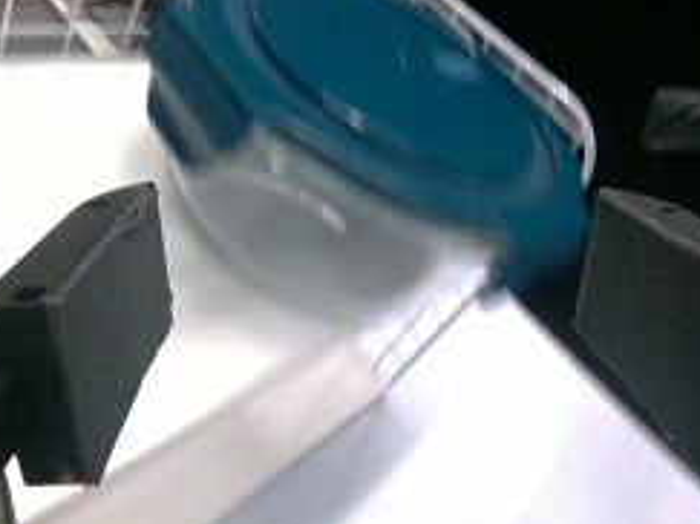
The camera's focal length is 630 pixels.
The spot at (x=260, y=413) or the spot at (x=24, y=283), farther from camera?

The spot at (x=260, y=413).

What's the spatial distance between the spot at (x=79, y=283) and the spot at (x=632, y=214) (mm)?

81 millimeters.

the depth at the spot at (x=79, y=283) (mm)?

78 millimeters.

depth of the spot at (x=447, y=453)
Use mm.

468 millimeters.

